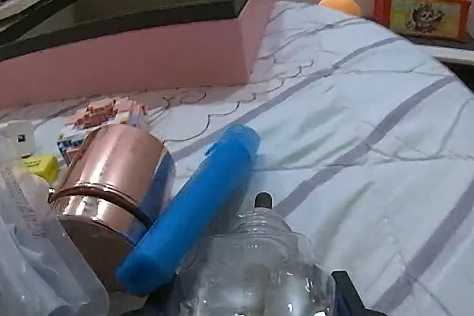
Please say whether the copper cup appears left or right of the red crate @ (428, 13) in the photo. left
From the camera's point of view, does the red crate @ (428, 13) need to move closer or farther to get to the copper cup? closer
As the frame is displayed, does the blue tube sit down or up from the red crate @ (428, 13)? down
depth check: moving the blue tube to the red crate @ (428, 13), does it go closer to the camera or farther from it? farther
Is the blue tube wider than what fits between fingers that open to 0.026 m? No
